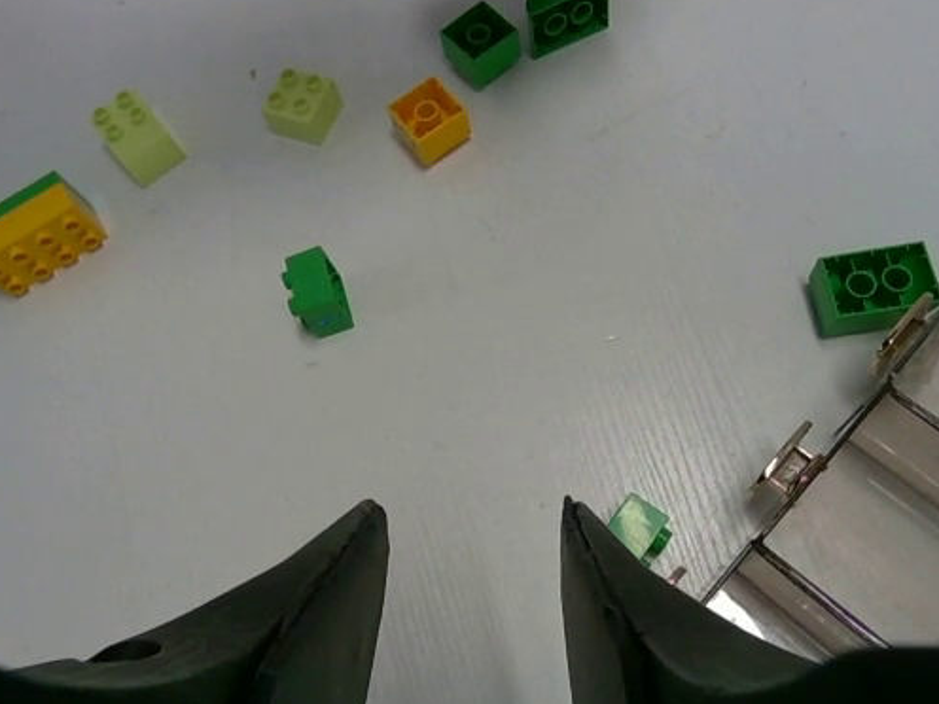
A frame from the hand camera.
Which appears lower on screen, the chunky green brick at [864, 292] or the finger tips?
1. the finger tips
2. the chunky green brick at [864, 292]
1. the finger tips
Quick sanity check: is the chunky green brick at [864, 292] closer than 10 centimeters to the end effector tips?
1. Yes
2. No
2. No
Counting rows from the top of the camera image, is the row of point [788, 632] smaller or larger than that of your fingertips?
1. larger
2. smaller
1. larger
